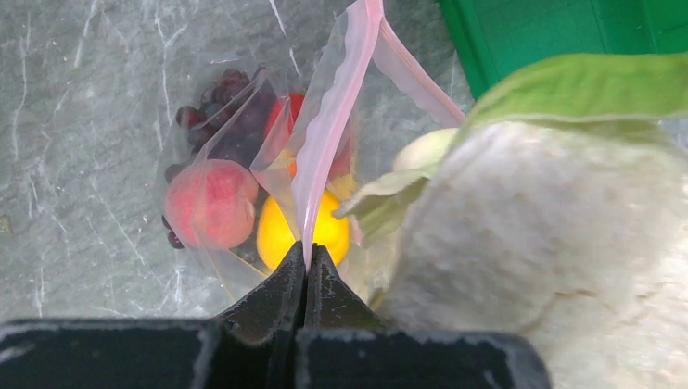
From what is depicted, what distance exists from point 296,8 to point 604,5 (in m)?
0.333

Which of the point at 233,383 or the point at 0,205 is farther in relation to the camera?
the point at 0,205

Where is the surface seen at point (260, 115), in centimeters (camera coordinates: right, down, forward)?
(-8.0, -7.5, 37.9)

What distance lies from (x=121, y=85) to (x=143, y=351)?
0.407 meters

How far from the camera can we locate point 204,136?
37.8 centimetres

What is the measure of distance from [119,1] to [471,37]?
0.323 m

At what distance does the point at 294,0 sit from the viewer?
38.9cm

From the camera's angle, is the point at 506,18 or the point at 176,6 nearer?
the point at 176,6

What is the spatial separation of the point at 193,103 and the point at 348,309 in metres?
0.351

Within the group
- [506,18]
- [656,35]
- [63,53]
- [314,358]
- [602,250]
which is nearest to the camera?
[314,358]

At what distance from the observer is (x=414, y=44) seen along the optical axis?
41.5cm

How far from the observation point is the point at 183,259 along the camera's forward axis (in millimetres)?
399

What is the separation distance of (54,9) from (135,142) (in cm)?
13.5

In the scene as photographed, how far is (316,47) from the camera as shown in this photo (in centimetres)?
39.8

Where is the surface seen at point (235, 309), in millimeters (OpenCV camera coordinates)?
(-23, 25, 84)

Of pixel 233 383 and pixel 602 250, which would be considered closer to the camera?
pixel 233 383

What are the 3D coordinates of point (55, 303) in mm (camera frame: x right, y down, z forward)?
(-289, 109, 382)

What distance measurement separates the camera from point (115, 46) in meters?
0.365

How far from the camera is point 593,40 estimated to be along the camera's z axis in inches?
17.63

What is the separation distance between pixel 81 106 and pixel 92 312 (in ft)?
0.668

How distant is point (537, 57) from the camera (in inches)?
17.22

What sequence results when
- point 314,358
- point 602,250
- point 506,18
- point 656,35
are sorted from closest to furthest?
point 314,358 < point 602,250 < point 506,18 < point 656,35

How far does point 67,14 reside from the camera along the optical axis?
35.5 centimetres
